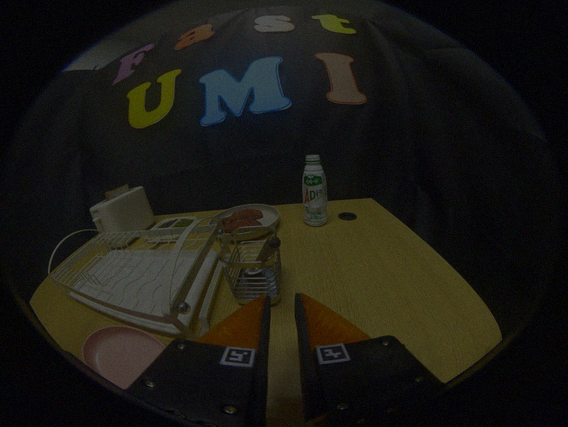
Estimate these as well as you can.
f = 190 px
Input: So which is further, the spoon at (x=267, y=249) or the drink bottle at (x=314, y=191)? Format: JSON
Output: {"result": "drink bottle"}
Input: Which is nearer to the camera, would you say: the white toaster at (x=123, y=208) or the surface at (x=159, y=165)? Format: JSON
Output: {"result": "white toaster at (x=123, y=208)"}
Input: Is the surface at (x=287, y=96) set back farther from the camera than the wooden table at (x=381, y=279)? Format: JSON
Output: {"result": true}
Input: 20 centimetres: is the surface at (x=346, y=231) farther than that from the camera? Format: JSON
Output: {"result": true}
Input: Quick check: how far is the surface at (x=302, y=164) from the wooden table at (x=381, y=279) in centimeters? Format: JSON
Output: {"result_cm": 49.3}
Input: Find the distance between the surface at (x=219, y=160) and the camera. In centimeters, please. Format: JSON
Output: {"result_cm": 63.3}
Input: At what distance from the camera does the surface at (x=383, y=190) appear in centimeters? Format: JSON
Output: {"result_cm": 66.9}
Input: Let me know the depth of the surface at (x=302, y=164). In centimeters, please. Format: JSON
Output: {"result_cm": 63.3}
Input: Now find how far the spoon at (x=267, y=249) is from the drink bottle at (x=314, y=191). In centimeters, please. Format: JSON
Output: {"result_cm": 26.1}
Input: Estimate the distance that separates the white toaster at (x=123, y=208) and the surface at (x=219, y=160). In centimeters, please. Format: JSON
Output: {"result_cm": 37.8}
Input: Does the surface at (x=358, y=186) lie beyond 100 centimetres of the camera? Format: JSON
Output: {"result": false}
